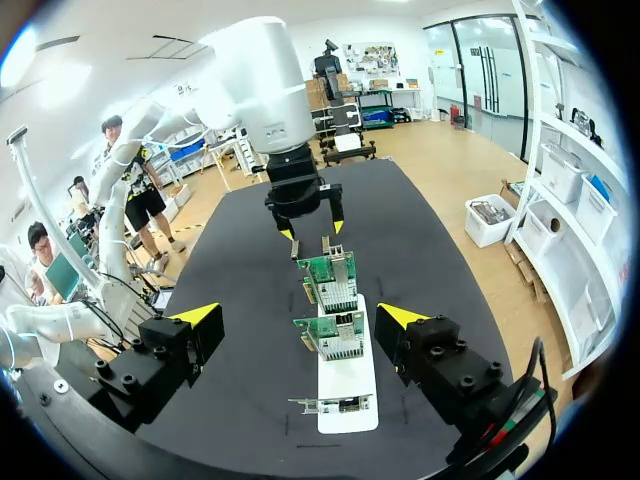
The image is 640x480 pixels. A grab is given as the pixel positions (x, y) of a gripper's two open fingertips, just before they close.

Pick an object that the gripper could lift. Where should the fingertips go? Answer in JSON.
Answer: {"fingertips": [[294, 331], [373, 330]]}

